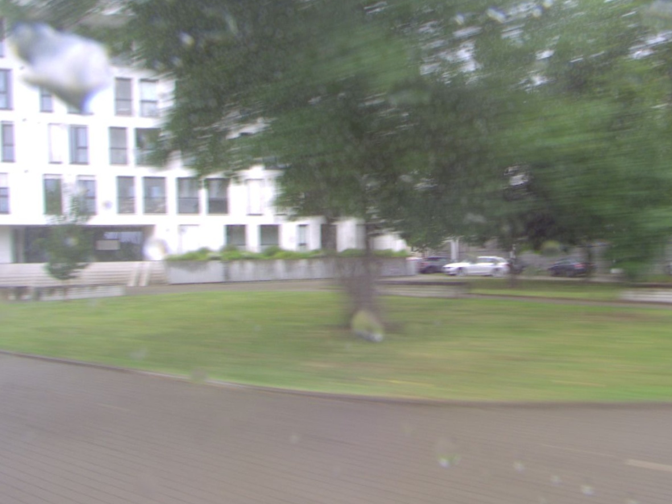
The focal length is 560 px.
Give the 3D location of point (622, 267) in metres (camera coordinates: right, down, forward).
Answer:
(5.59, 0.28, 10.23)

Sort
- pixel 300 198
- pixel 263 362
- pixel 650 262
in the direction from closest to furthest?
pixel 263 362 → pixel 300 198 → pixel 650 262

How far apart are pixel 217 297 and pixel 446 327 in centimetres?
948

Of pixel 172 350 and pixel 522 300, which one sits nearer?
pixel 172 350

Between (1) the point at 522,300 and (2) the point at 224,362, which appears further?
(1) the point at 522,300

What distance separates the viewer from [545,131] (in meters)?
6.30

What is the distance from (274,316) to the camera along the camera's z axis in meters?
13.2

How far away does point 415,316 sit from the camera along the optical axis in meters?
12.2

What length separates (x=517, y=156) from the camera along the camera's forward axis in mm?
7731

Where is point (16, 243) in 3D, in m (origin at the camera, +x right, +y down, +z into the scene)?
(-19.80, -0.46, 38.66)

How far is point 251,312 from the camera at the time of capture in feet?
46.6

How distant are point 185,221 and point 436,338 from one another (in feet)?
101

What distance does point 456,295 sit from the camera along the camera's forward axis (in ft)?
50.8

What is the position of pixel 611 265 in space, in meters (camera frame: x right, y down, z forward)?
(5.40, 0.25, 10.32)

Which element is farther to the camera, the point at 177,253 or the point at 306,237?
the point at 306,237

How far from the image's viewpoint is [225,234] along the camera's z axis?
3808 centimetres

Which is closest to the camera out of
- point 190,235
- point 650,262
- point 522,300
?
point 650,262

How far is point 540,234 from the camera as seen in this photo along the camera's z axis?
23.5m

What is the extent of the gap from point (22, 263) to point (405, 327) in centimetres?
3110

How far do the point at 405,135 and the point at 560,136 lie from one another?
2043 mm

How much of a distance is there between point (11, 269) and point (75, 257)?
16.6 metres

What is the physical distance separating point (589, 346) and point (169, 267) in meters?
30.1

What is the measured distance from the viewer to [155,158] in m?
8.20
